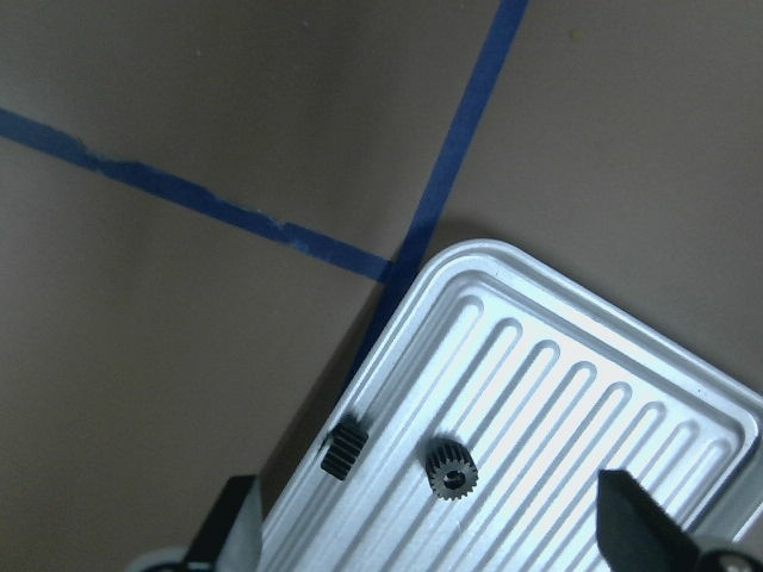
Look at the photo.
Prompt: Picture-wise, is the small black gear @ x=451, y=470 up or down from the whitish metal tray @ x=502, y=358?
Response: down

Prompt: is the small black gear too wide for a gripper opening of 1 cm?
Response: yep

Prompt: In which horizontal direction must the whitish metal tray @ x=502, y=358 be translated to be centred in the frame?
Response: left

